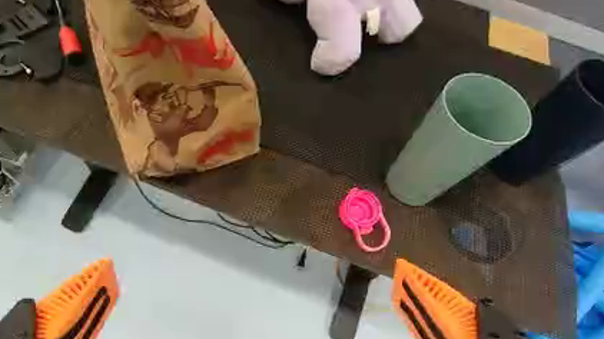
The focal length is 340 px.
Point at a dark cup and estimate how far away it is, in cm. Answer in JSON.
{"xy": [571, 119], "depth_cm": 40.1}
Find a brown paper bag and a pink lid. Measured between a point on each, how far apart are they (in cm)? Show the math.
Brown paper bag: at (178, 53), depth ≈ 27.4 cm
Pink lid: at (361, 212), depth ≈ 45.6 cm
Difference in the image plane ≈ 24.5 cm
Depth difference = 45.6 - 27.4 = 18.2 cm
Straight-line distance = sqrt(difference in the image plane^2 + depth difference^2) = sqrt(24.5^2 + 18.2^2) = 30.5 cm
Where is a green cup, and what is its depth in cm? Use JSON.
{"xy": [460, 138], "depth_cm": 34.6}
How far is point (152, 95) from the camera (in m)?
0.33
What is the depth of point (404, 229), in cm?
47.2
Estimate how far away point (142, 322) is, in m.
0.99
